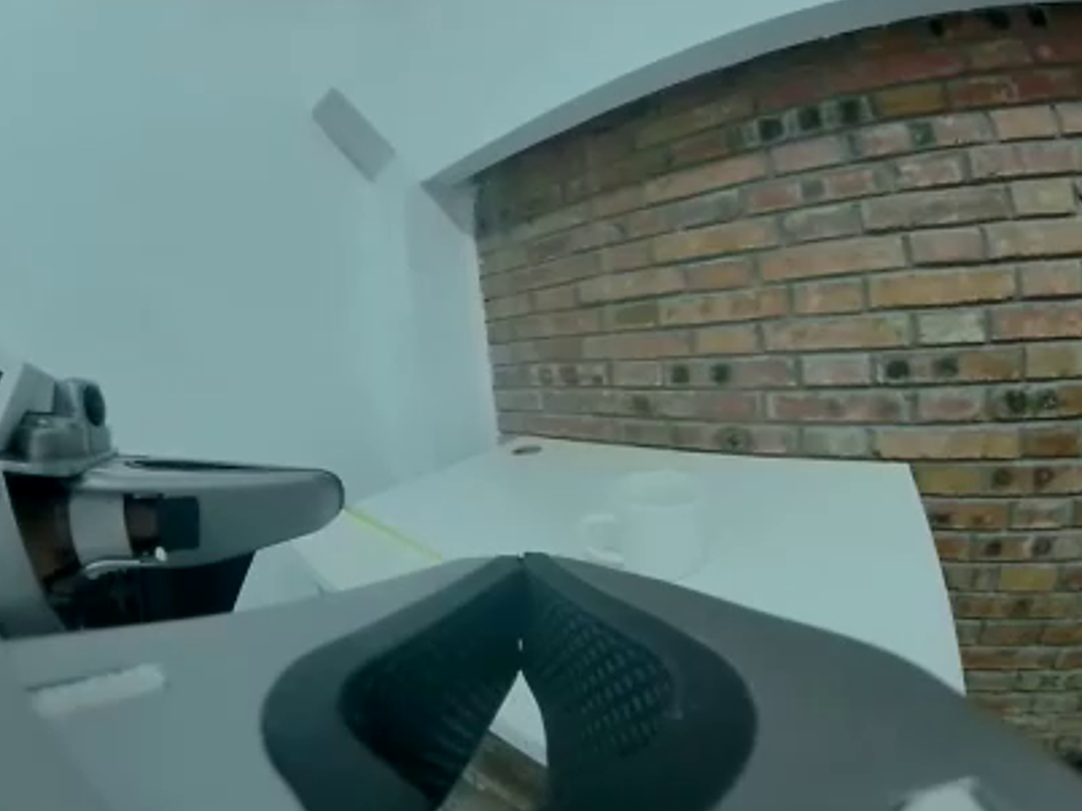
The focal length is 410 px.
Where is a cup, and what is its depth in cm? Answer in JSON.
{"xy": [650, 529], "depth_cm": 37.3}
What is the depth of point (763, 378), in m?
0.646
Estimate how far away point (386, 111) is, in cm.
87.8
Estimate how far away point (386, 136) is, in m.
0.882
